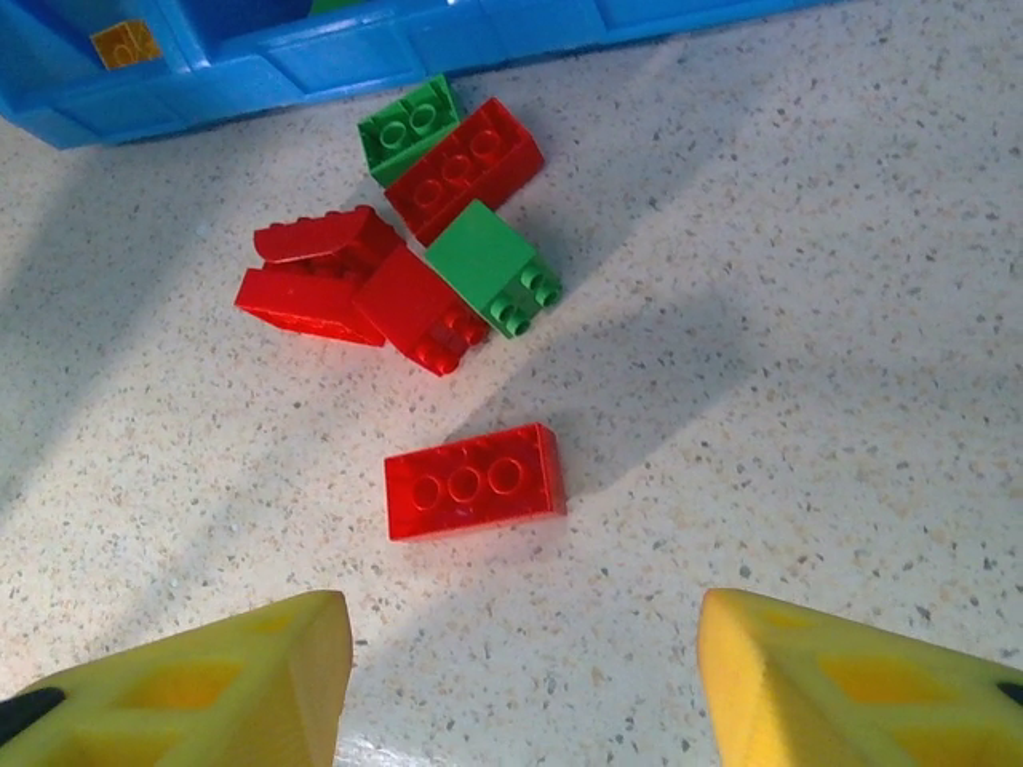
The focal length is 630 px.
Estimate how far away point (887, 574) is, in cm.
18.9
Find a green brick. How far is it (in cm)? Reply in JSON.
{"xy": [481, 256], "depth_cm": 23.7}
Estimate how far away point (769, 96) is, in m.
0.24
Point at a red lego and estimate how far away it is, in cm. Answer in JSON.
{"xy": [499, 478], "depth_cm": 22.3}
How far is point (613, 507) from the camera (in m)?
0.23
